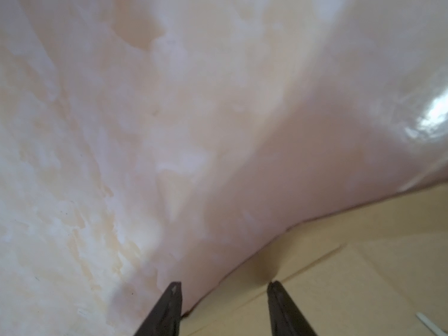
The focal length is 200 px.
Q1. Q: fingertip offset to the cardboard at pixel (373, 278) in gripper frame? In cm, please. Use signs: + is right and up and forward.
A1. (7.7, 0.0, 0.7)

